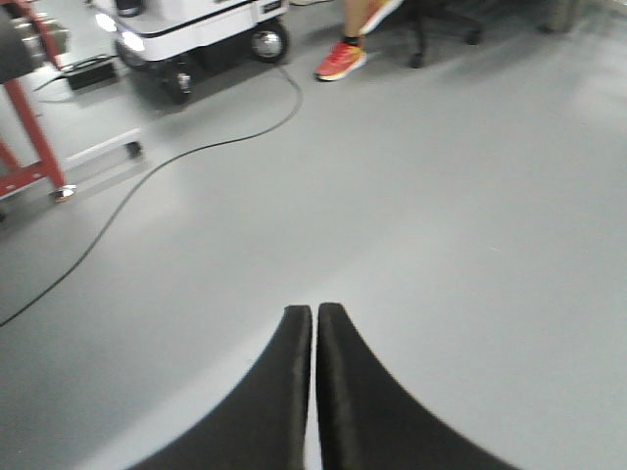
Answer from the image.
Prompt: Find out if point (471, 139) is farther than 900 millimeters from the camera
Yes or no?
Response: Yes

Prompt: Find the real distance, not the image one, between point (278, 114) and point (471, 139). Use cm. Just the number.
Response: 76.8

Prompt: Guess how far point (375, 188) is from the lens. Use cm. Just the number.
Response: 163.7

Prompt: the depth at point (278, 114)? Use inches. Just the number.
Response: 78.4

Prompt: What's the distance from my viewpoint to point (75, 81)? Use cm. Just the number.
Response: 217.9

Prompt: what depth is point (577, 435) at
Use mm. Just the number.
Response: 1038

